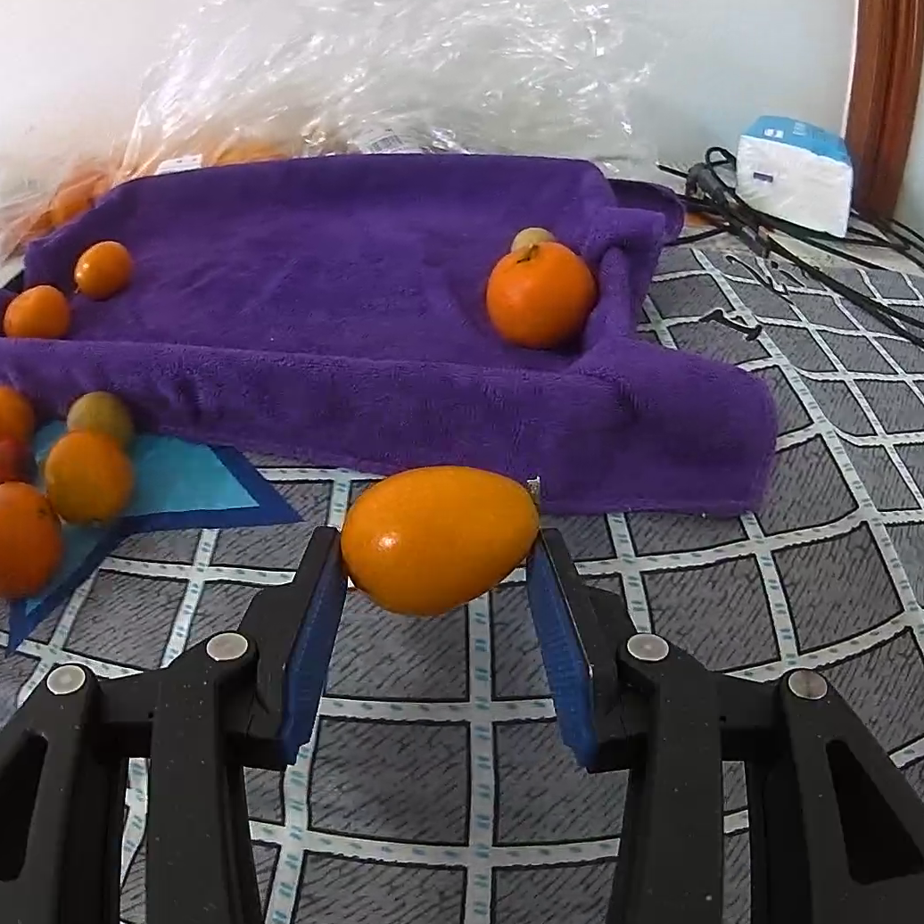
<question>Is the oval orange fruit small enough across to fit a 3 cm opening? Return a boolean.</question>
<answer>false</answer>
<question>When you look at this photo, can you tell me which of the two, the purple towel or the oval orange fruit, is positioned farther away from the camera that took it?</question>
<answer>the purple towel</answer>
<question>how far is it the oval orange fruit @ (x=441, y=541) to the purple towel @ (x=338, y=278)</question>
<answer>19.3 cm</answer>
